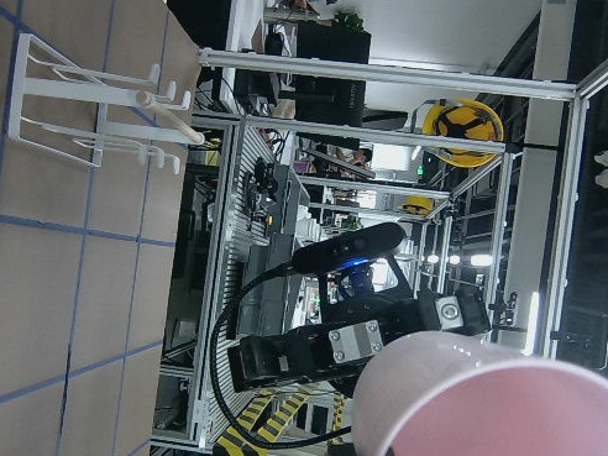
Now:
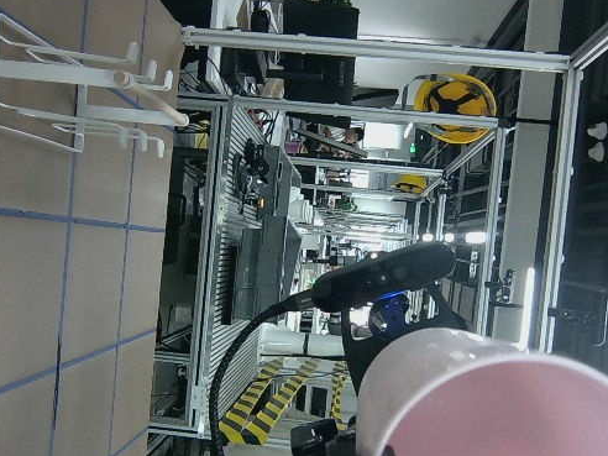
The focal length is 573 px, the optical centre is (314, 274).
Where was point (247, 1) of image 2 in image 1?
[262, 24]
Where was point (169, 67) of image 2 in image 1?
[187, 87]
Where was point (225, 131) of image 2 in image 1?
[236, 149]
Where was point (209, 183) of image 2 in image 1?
[219, 200]
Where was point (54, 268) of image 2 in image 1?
[68, 278]
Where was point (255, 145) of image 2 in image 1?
[265, 163]
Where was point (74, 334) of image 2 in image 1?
[84, 343]
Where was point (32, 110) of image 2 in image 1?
[56, 126]
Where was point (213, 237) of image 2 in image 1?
[221, 253]
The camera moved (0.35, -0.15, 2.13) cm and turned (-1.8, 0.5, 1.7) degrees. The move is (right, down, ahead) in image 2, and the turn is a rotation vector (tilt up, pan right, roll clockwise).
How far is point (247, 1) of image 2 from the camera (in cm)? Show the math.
Same point in image 1: (262, 24)
Lens distortion: small
Corrected for the turn = (262, 24) rotated by (1.8, -0.5, -1.7) degrees = (248, 4)
Shift in y = 4 - 1 = 3 px, too small to triangulate
Depth ~ 231.9 cm
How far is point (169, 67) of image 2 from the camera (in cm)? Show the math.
Same point in image 1: (187, 87)
Lens distortion: small
Corrected for the turn = (187, 87) rotated by (1.8, -0.5, -1.7) degrees = (175, 70)
Shift in x = 175 - 169 = 6 px, too small to triangulate
Depth ~ 130.3 cm
